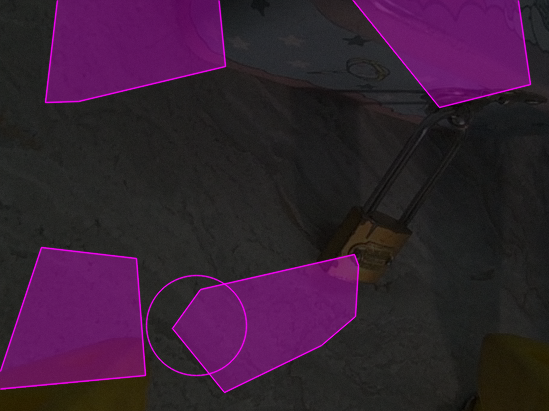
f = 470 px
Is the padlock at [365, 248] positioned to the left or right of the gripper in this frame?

right

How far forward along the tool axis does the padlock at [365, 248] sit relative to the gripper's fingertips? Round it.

7 cm

